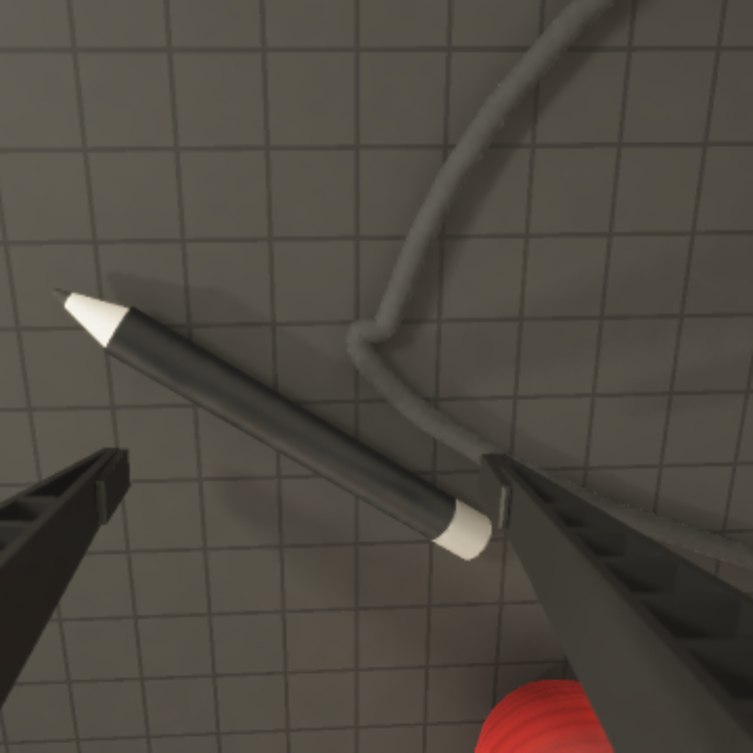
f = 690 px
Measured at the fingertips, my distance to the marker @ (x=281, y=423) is 0.5 inches.
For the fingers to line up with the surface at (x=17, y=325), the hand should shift 2.4 inches left.
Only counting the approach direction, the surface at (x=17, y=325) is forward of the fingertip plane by 0.7 inches.
